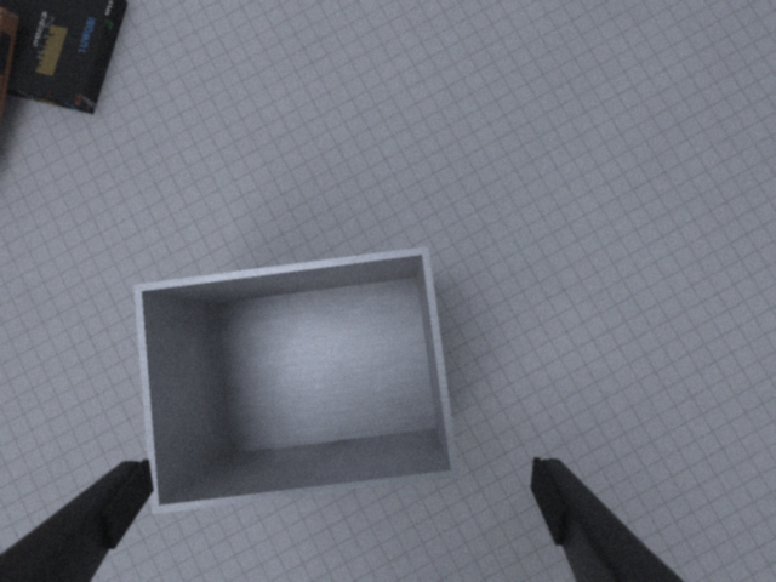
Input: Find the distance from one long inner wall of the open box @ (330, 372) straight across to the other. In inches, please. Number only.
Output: 3
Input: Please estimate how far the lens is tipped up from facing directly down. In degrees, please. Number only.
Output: 5
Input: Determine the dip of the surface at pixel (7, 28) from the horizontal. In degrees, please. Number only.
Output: 90
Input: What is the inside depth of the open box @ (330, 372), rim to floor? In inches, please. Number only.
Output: 3
